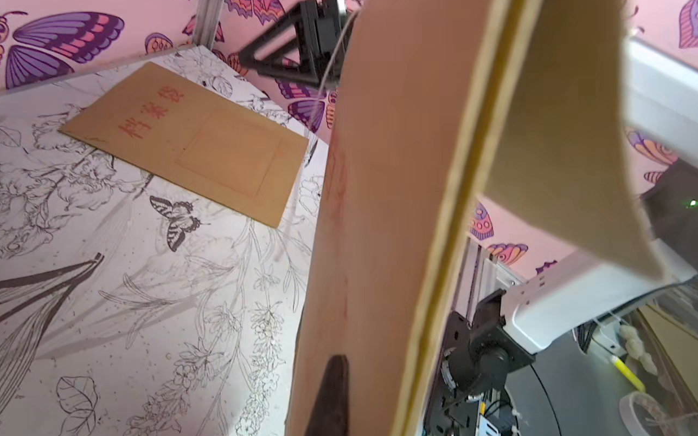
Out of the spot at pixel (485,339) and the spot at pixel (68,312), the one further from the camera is the spot at pixel (485,339).
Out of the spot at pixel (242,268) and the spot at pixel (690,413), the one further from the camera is the spot at pixel (690,413).
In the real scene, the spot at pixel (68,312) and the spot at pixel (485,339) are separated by 0.49 metres, point to point.
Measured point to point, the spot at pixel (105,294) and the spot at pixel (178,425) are 0.16 metres apart.
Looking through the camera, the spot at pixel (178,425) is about 0.40 metres away.
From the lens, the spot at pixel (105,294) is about 0.43 metres away.
